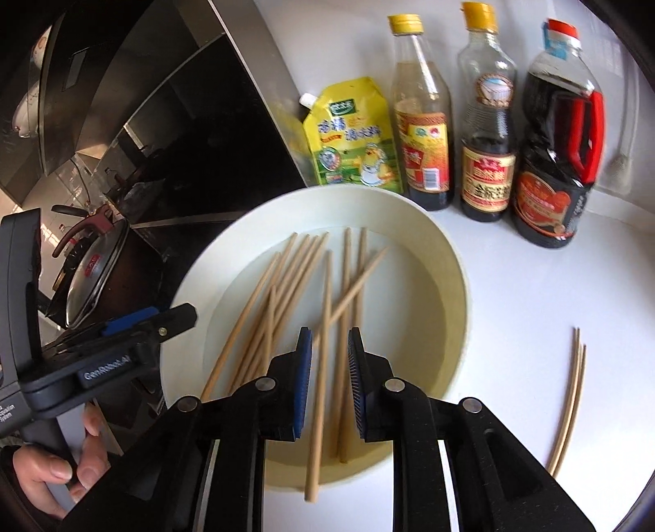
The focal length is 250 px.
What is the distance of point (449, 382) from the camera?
0.411ft

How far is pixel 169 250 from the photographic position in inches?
14.74

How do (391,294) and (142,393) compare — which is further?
(142,393)

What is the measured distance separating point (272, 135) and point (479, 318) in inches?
12.49

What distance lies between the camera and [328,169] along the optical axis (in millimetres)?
349

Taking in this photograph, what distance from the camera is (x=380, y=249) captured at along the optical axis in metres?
0.26

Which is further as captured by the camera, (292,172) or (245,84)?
(292,172)

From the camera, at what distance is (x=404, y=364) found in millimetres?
192

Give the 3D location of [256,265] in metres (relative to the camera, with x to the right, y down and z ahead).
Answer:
(-0.094, -0.018, 0.317)

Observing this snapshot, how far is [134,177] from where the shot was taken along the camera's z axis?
38.78 inches

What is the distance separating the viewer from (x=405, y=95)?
0.653ft

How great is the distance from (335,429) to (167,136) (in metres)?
0.48

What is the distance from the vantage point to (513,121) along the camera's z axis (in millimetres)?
168

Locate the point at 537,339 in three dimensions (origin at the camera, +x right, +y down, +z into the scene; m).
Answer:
(0.201, 0.058, 0.176)

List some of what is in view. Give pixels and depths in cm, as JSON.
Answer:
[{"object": "chopstick", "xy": [321, 348], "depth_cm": 21.7}, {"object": "round cream bowl", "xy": [459, 287], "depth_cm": 16.4}, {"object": "yellow seasoning pouch", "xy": [352, 139], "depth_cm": 30.9}]

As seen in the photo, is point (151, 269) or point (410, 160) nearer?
point (410, 160)

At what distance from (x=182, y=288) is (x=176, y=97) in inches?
10.96

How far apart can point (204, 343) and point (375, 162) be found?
320 millimetres
